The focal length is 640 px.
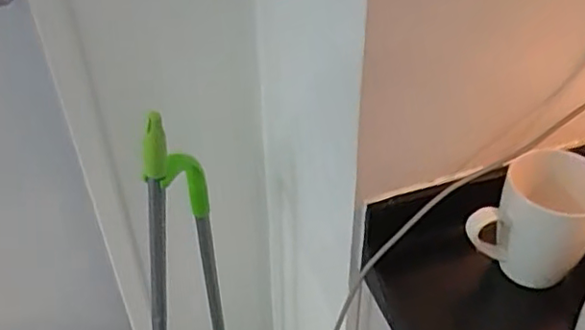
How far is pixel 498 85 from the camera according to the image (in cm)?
57.9

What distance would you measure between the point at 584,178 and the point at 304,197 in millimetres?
499

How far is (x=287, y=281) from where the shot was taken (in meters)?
1.162

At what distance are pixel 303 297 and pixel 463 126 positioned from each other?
65.9 centimetres

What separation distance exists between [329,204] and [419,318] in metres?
0.363

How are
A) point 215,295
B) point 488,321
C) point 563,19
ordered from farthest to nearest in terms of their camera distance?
point 215,295
point 488,321
point 563,19

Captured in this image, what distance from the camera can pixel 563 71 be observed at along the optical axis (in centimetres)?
59.1

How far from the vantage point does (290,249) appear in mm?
1105

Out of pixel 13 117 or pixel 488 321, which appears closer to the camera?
pixel 488 321

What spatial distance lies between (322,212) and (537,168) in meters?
0.494

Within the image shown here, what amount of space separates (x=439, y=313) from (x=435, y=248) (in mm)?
70

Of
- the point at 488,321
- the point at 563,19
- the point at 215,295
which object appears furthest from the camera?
the point at 215,295

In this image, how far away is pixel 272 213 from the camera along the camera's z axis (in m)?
1.049

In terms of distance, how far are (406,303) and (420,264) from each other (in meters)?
0.047

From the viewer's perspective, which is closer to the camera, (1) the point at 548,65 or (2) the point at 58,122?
(1) the point at 548,65

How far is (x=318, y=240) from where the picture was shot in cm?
107.0

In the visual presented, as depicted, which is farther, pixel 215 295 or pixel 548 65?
pixel 215 295

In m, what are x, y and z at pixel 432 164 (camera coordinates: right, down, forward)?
(0.134, -0.001, 0.613)

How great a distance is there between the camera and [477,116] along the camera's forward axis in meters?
0.596

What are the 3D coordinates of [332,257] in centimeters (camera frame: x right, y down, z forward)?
(7.0, 15.9, 109.9)

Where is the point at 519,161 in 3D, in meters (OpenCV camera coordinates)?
(0.202, -0.003, 0.570)

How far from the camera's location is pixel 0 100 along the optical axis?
1.048 metres

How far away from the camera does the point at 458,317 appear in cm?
65.1
